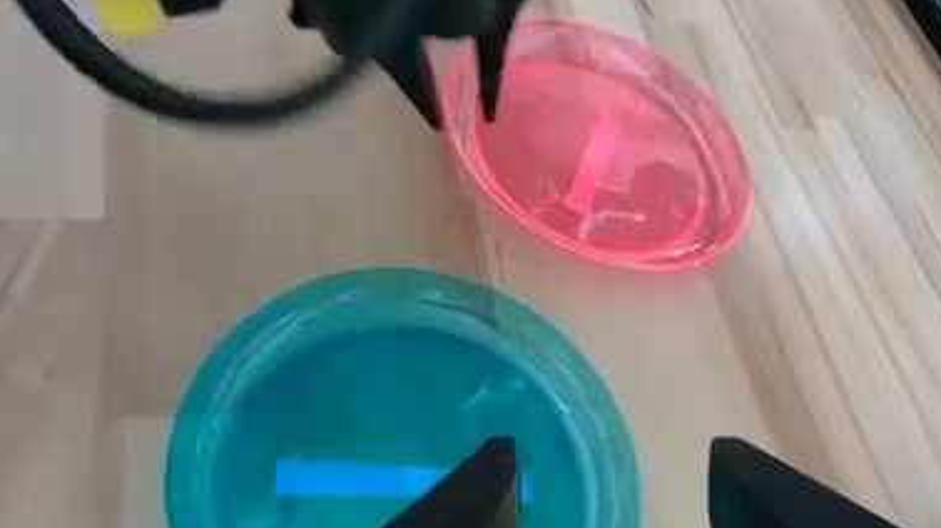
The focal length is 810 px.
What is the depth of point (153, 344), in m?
0.268
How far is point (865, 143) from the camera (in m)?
0.483
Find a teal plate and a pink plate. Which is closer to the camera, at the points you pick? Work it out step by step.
Teal plate: pixel (392, 364), depth ≈ 29.3 cm
Pink plate: pixel (608, 153), depth ≈ 39.5 cm
Depths: 29.3 < 39.5
Answer: teal plate
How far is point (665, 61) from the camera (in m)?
0.453
